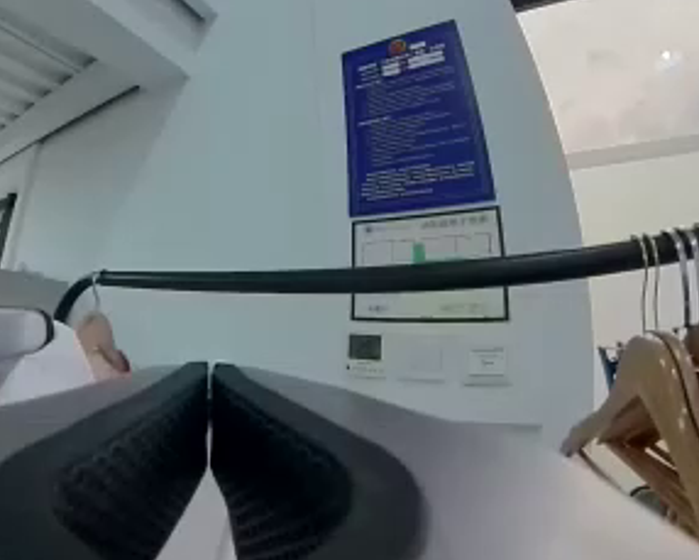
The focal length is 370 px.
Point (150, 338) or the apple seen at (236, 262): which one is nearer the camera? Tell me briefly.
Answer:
No apple in view, so I can't say.
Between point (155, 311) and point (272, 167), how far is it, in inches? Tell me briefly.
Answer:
roughly 21.7 inches
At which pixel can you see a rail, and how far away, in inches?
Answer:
(426, 280), 13.2 inches
